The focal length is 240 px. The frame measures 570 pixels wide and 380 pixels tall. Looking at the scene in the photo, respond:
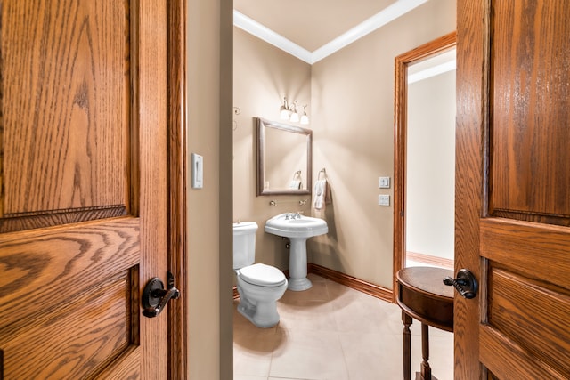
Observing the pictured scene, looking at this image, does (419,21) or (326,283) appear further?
(326,283)

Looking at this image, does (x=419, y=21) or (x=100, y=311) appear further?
(x=419, y=21)

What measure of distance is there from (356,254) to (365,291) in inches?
14.8

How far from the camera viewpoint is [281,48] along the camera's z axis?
266 centimetres

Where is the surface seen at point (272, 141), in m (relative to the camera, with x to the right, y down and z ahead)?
(-0.13, -0.53, 2.63)

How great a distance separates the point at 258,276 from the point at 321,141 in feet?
5.79

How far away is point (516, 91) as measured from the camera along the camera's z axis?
1.80ft

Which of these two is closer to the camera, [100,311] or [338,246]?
[100,311]

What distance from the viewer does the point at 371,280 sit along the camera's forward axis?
240 cm

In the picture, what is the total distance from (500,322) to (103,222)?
0.91m

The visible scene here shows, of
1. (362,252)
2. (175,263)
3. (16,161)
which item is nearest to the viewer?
(16,161)

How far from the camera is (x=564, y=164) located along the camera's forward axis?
465mm

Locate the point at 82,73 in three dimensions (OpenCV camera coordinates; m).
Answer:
(-0.32, -0.19, 0.38)

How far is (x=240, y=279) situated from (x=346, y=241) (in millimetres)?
1263

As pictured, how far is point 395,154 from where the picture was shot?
2.18 metres

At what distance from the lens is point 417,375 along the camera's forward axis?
1.32m

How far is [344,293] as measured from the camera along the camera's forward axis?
96.7 inches

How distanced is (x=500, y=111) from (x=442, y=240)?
3.24 metres

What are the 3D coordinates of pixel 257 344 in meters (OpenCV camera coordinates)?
(-0.19, 1.09, 1.68)

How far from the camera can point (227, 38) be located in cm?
97

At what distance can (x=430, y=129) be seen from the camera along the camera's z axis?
3355mm

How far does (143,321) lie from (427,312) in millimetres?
1079

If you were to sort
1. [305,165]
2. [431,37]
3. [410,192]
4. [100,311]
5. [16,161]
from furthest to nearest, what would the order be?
1. [410,192]
2. [305,165]
3. [431,37]
4. [100,311]
5. [16,161]
